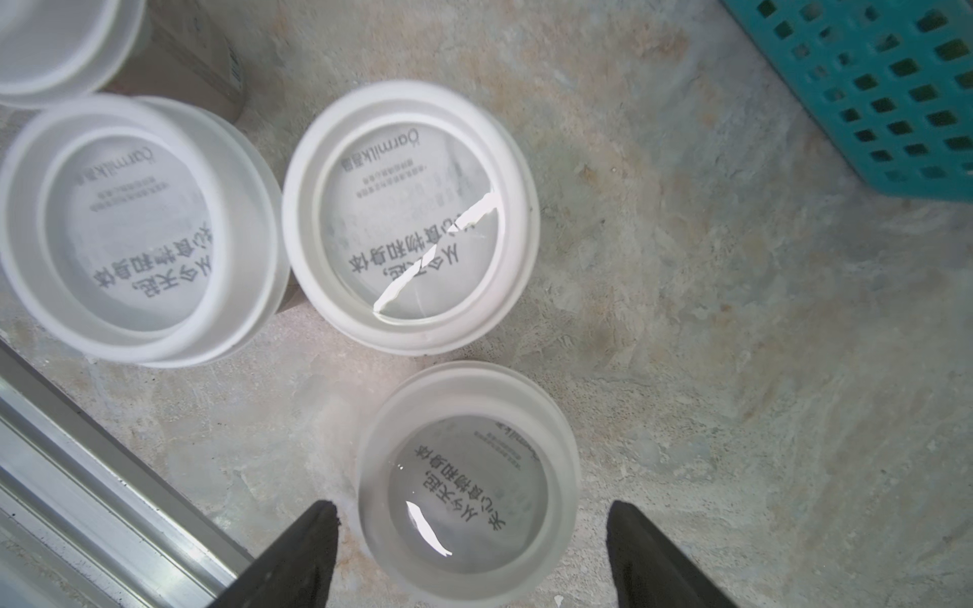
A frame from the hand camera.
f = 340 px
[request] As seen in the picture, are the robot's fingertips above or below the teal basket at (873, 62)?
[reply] below
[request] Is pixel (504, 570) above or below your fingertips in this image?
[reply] below
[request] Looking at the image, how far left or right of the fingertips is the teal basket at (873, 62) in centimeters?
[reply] right: 14.6
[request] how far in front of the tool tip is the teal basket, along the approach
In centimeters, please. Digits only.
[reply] 9.1
